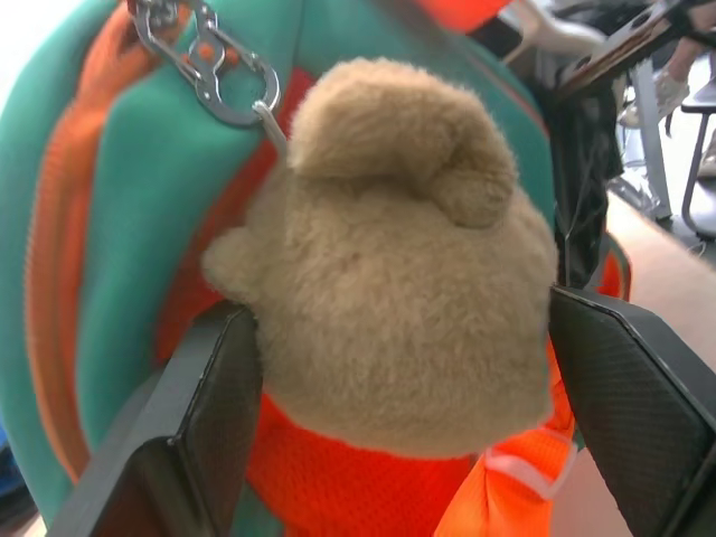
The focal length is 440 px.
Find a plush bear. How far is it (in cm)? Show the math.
Location: (392, 260)
Opposite edges: (301, 106), (482, 449)
Apparent size = √((482 - 301)² + (449 - 106)²) = 388 px
Actual size ≈ 7.2 cm
Depth = focal length × actual size / apparent size = 440 × 7.2 / 388 = 8.2 cm
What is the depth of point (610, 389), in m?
0.076
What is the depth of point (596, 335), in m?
0.079
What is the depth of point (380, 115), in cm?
7.0
